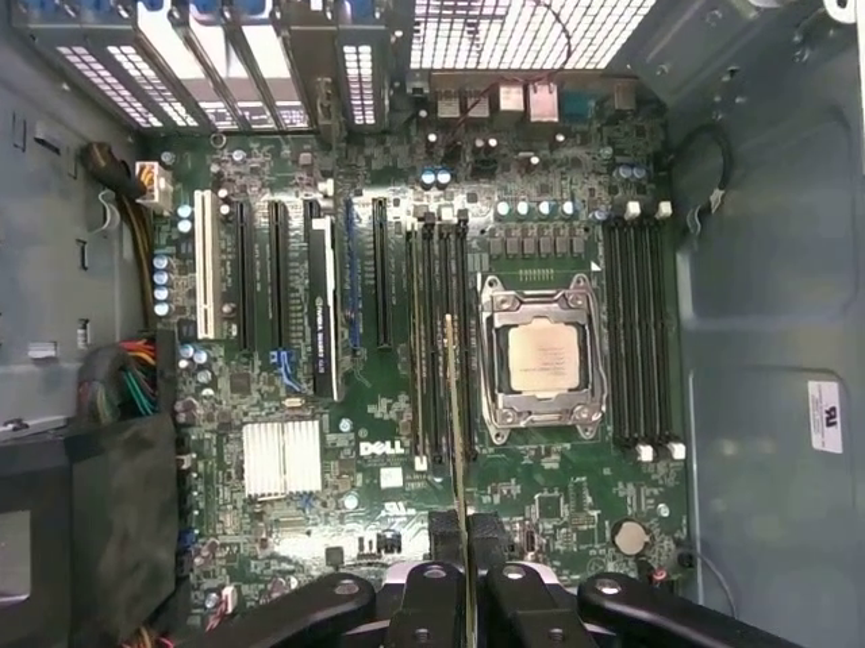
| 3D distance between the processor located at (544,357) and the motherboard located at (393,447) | 10.6 cm |
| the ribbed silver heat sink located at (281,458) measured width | 4.3 cm |
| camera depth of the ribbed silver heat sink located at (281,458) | 30.9 cm |
